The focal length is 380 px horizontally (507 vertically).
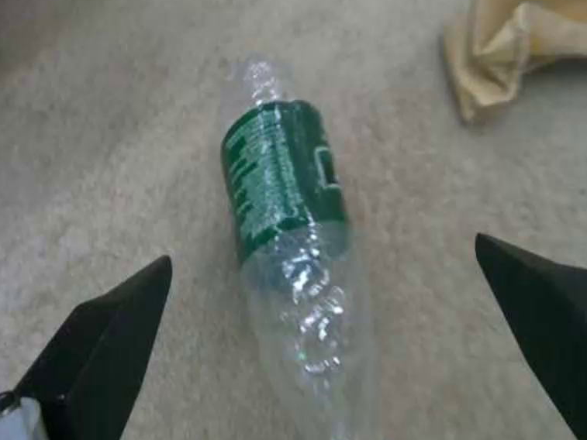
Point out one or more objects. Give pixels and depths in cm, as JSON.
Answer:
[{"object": "bottle", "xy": [294, 249], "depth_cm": 16.3}]

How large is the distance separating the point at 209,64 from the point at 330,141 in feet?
0.34

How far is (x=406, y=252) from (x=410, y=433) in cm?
7.6

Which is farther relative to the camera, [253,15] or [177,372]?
[253,15]

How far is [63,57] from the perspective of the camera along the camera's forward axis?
0.28 meters

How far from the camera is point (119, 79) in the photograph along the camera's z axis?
0.898 ft

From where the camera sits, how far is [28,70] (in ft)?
0.90

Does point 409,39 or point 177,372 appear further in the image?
point 409,39

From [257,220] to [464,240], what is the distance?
13.6 centimetres

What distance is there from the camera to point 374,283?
217mm

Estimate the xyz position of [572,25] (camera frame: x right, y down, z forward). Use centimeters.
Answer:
(18.7, -9.8, 25.2)

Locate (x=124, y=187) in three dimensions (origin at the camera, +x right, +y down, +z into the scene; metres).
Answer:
(-0.105, -0.015, 0.237)

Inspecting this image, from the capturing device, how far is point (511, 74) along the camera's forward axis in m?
0.25

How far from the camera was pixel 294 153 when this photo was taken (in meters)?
0.17

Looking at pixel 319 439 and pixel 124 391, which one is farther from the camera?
pixel 319 439

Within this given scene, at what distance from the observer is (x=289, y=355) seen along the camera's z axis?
16.6cm

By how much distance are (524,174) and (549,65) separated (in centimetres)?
9.0

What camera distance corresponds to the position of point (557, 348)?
0.301 ft
